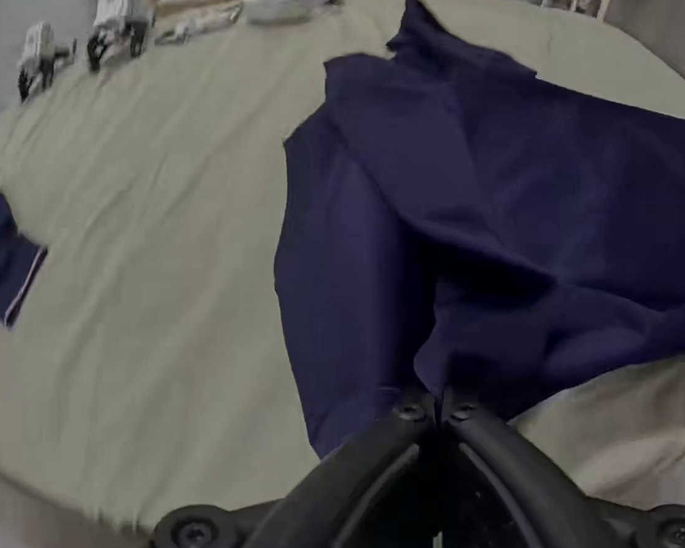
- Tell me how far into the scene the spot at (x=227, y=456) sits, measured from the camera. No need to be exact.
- 20 centimeters
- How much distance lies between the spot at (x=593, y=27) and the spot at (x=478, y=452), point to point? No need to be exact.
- 117 centimeters
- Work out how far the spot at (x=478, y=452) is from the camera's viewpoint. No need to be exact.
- 7 centimeters
